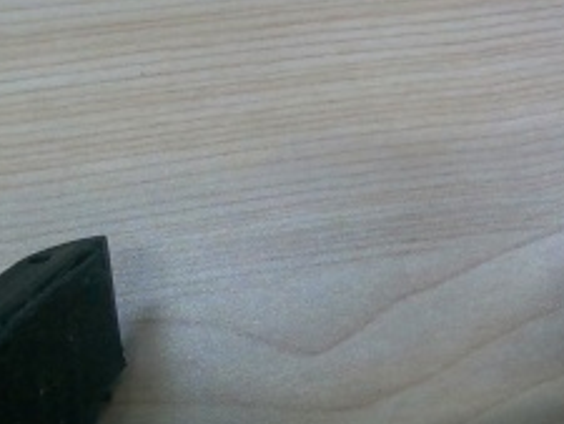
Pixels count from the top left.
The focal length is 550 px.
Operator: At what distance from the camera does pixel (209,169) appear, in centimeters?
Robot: 14 cm
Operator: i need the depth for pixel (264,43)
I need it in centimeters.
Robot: 16 cm
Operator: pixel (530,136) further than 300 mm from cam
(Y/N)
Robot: N
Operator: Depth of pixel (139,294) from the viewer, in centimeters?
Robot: 13 cm
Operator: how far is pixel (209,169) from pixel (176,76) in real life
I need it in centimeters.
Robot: 3 cm
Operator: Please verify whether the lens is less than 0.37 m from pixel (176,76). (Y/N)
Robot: Y
